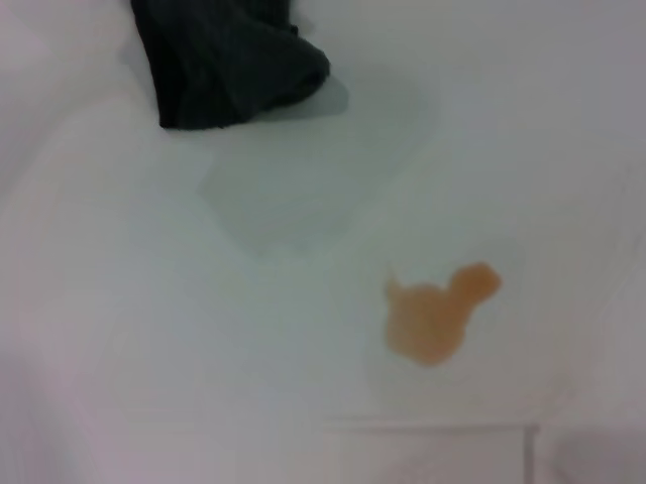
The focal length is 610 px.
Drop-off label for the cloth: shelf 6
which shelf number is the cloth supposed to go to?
The cloth should go to shelf 6.
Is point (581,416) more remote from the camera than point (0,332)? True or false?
False
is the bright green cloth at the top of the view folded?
The cloth there is black, not green.
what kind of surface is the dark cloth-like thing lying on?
A smooth, whitish surface
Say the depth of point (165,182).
30.2 centimetres
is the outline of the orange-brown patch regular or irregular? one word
Irregular
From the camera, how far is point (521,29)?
32.2 centimetres
